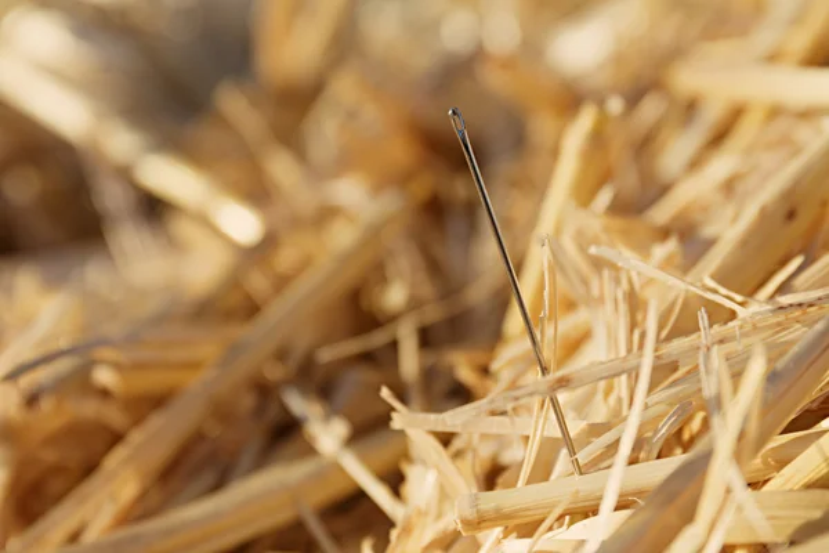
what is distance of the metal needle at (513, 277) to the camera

129 millimeters

